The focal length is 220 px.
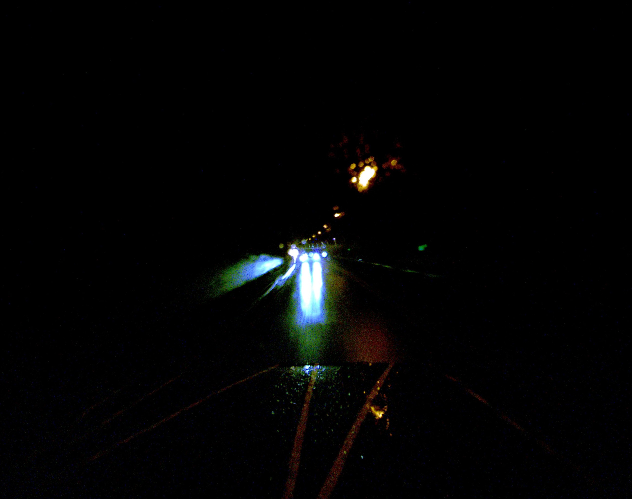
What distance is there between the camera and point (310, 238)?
6997 centimetres

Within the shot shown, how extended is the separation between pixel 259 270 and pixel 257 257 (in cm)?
77

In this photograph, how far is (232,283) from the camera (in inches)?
318

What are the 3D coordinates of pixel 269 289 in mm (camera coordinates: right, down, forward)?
(-1924, 1524, 8941)

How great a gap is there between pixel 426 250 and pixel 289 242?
24.6 m

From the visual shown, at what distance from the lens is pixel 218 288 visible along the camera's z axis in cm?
701

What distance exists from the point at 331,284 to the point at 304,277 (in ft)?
11.4

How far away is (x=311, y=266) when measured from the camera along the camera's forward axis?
1128 inches

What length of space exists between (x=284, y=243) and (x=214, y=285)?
2075 cm

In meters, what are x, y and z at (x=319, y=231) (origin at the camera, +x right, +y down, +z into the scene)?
(0.34, -3.92, 42.59)

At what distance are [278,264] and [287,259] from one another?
8.76m

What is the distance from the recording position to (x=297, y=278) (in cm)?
1313

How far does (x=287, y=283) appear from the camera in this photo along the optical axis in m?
11.4

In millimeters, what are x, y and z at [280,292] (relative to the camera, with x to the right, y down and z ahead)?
(-1505, 1639, 9012)

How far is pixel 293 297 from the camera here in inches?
312

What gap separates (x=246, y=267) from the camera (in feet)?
33.2

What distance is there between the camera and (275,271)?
54.3ft
